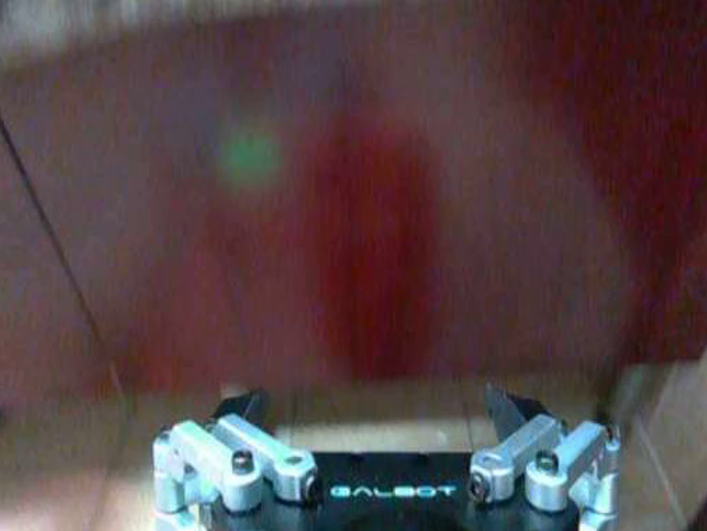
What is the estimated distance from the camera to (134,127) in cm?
42.3

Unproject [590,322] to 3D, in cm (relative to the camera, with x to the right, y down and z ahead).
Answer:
(29.4, 5.3, 56.5)

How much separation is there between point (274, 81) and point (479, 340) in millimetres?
344

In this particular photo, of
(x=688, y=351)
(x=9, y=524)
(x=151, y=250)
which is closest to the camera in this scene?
(x=151, y=250)

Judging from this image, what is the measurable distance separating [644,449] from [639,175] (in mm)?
457

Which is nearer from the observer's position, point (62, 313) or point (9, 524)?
point (62, 313)

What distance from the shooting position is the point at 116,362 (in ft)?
1.91

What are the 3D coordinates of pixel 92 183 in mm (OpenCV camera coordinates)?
(-260, -61, 451)

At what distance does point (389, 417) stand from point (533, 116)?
0.51 m

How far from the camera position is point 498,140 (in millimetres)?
437

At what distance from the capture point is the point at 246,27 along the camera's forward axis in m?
0.38

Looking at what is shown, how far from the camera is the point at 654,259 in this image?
517mm

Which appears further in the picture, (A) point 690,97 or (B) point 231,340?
(B) point 231,340

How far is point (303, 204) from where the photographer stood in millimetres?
469

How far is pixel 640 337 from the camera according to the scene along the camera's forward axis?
582mm

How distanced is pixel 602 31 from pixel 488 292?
0.24m

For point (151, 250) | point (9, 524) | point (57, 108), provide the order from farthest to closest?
point (9, 524)
point (151, 250)
point (57, 108)

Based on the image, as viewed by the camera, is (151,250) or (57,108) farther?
(151,250)

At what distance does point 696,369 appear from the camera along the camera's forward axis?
0.63 metres

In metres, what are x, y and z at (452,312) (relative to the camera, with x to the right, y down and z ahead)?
(0.118, 0.042, 0.548)

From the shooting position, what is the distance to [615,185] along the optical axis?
46.5 cm

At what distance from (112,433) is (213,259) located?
0.48 meters

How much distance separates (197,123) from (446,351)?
0.36m
